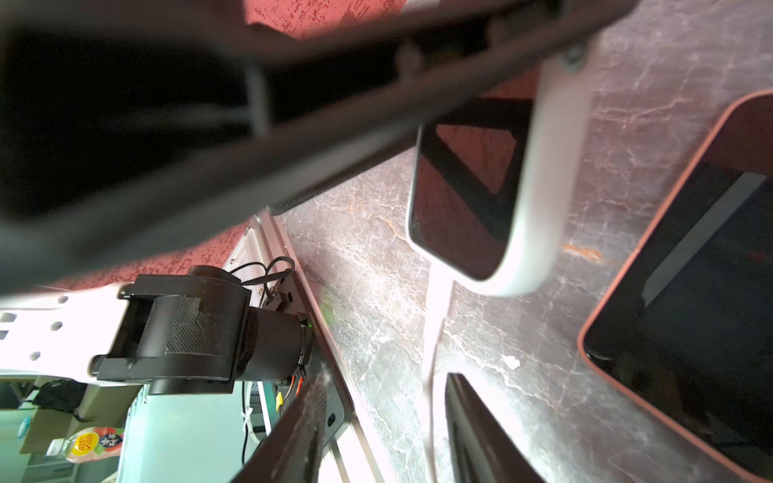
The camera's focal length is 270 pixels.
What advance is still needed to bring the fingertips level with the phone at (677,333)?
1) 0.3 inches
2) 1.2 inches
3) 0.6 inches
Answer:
2
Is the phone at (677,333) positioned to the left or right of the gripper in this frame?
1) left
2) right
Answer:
2
